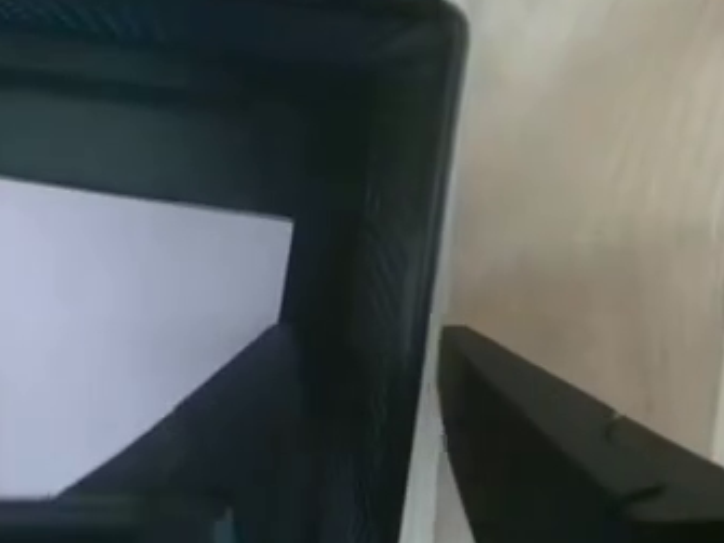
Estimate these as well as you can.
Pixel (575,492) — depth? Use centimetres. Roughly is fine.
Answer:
6 cm
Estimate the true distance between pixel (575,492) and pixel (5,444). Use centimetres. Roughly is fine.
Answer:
9 cm
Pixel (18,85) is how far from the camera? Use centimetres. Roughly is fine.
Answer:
10 cm
